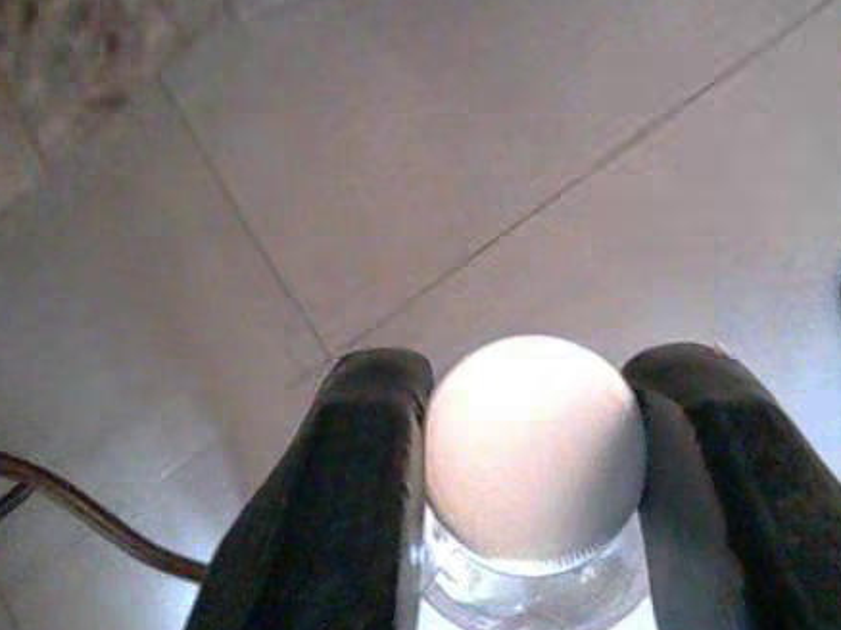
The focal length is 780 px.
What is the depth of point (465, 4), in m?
0.658
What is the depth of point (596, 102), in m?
0.632
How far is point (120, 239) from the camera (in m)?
0.826
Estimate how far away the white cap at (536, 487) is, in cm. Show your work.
Real span ~ 2.6 cm
Opposite edges: (536, 337), (536, 573)
Span in pixels = 573 - 337 = 236 px
Distance from the camera = focal length * real span / span in pixels = 780 * 2.6 / 236 = 8.6 cm
